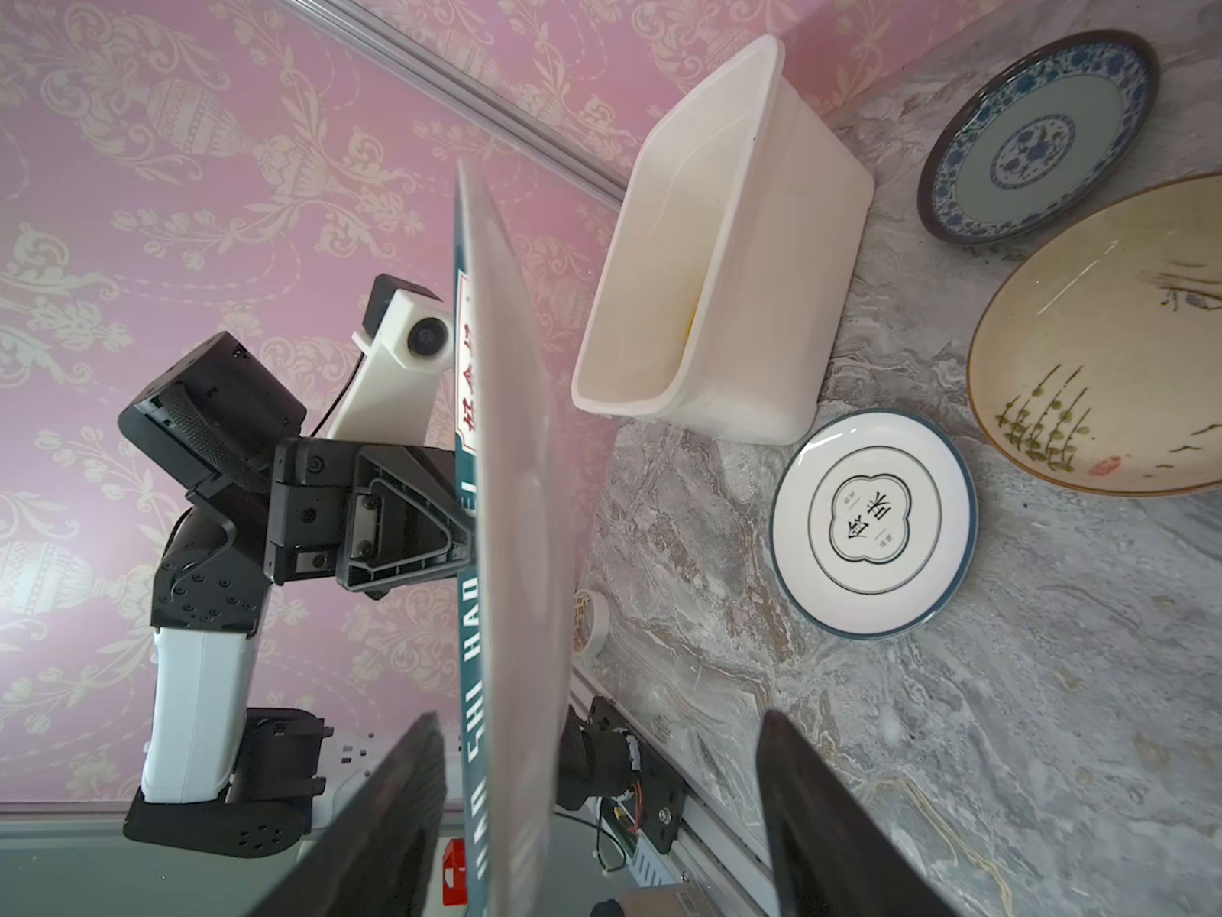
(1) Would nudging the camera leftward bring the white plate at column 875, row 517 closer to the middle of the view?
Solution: No.
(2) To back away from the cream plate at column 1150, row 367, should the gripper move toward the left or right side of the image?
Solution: Left.
